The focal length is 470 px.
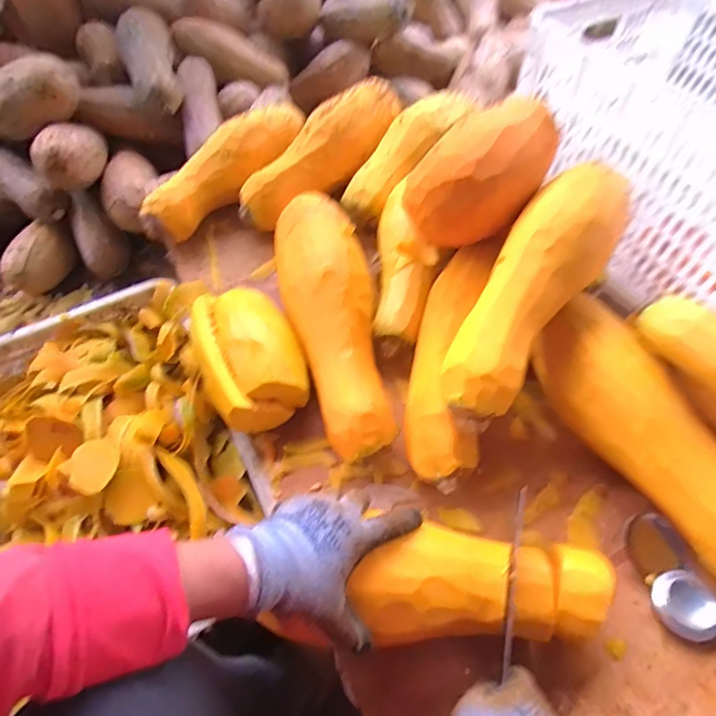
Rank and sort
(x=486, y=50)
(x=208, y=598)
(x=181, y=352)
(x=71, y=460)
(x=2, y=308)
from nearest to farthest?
(x=208, y=598) → (x=71, y=460) → (x=181, y=352) → (x=2, y=308) → (x=486, y=50)

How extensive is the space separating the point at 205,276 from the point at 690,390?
2.279 ft

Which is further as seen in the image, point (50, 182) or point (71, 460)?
point (50, 182)

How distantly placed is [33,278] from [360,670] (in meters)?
1.093

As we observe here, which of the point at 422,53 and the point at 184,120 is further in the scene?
the point at 422,53

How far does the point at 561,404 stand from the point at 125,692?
499 mm

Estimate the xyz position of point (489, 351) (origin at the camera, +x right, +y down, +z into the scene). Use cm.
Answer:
(13.7, -0.7, 49.0)

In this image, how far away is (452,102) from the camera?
0.837m

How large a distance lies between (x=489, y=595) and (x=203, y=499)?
357 millimetres

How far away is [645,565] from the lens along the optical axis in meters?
0.515

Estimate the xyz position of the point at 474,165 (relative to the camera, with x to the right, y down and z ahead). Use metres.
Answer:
(0.136, -0.225, 0.550)

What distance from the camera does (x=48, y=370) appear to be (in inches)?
27.42

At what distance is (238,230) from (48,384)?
39.3cm

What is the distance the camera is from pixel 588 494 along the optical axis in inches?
22.11

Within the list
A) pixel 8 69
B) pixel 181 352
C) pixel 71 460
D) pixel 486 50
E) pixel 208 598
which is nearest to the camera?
pixel 208 598

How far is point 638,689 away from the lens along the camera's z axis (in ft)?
1.504

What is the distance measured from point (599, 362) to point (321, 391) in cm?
33.0

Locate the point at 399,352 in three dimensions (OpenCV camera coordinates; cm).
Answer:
(5.8, -0.7, 65.2)

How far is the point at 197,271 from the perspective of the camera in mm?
798

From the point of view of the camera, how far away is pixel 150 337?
769 millimetres

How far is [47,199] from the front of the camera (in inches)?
40.09

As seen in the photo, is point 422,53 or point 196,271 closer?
point 196,271

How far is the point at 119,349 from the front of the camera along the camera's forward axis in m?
0.726
